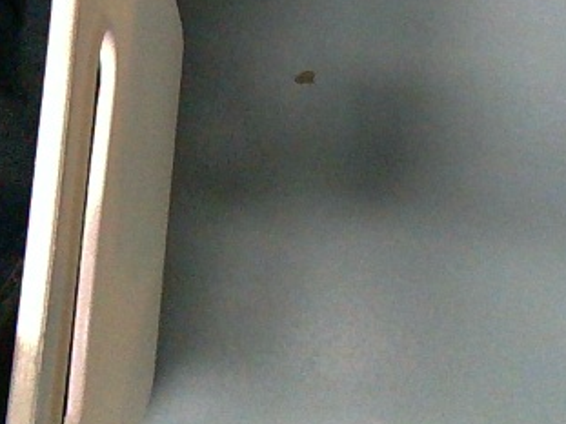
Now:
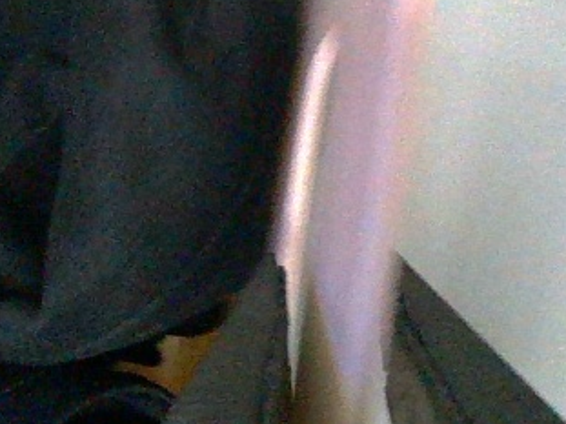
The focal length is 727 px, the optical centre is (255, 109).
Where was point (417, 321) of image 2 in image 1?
on the gripper
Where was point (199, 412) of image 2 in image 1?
on the gripper
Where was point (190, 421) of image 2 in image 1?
on the gripper
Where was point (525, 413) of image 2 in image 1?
on the gripper
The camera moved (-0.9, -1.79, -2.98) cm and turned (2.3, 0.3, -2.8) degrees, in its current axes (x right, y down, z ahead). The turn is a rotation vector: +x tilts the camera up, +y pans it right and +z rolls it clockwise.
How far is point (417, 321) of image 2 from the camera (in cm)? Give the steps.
In image 1: it moves with the camera, so can't triangulate
Depth by eye ≈ 8.4 cm
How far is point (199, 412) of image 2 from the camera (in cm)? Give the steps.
In image 1: it moves with the camera, so can't triangulate
Depth by eye ≈ 6.7 cm
